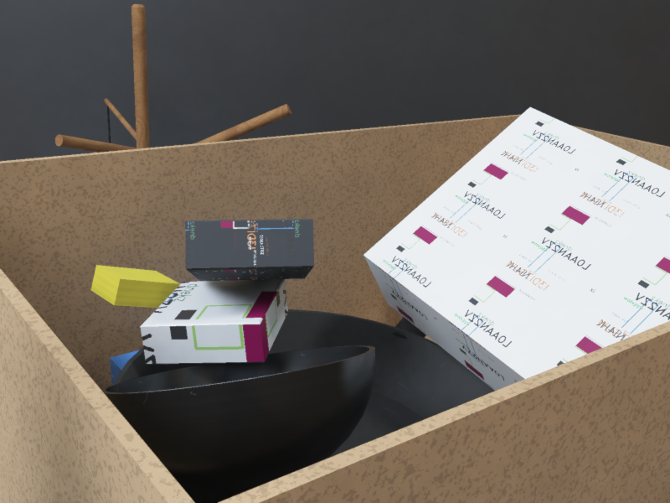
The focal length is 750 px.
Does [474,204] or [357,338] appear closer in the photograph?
[474,204]

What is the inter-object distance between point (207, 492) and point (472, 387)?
185 mm

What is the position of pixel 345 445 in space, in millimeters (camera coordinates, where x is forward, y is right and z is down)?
(472, 7, 122)

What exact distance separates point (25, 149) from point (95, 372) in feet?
1.516

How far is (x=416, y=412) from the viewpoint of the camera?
20.39 inches

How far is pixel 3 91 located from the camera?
926 millimetres

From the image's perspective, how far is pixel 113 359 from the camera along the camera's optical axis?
57.8cm

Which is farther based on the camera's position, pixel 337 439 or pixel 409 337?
pixel 409 337

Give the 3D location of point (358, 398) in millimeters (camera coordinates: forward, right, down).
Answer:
(361, 11, 71)

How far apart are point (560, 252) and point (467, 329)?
7.4cm

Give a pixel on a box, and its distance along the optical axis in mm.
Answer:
[533,252], 458 mm

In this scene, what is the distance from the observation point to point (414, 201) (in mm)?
763

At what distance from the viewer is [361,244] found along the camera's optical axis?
28.97 inches

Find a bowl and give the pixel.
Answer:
(249, 414)

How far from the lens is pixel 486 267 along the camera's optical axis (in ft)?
1.518

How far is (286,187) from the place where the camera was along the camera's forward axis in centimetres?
66.0

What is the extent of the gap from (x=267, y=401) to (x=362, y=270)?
0.428 meters

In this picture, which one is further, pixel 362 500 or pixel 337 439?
pixel 337 439

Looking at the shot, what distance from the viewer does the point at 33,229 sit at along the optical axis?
53.7 cm

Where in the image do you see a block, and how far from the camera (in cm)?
(132, 286), 49.1 cm
